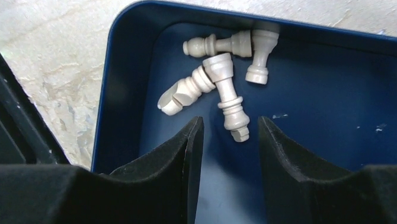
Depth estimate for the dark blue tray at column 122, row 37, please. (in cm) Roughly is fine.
About 12 centimetres.
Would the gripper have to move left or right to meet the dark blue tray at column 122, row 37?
Left.
